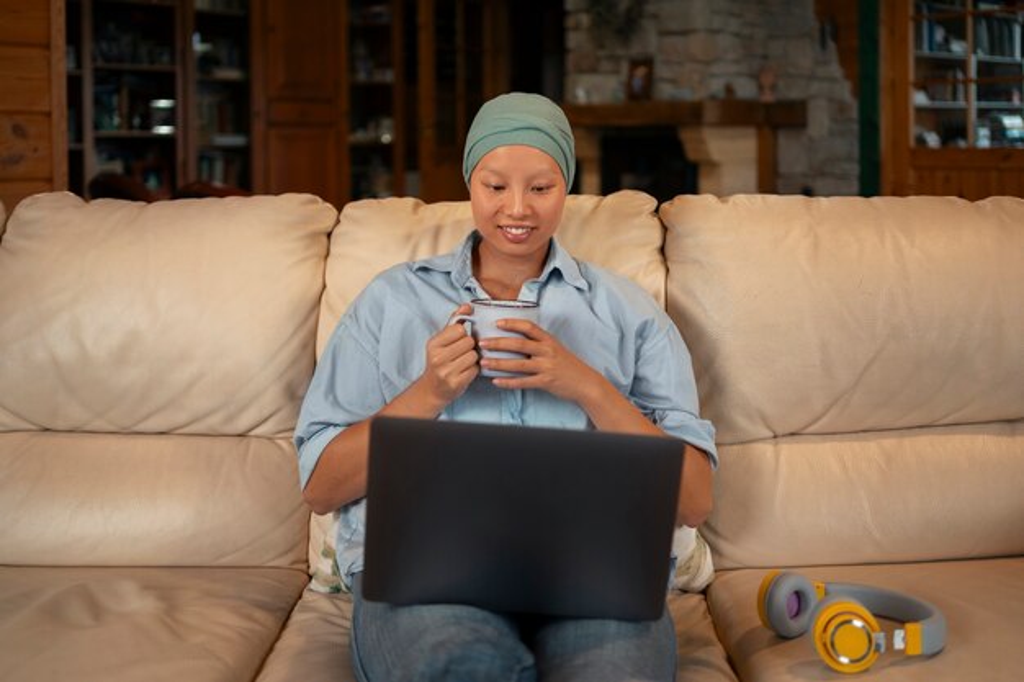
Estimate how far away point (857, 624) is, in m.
1.858
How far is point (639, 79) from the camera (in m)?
9.266
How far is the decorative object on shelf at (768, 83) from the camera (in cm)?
921.1
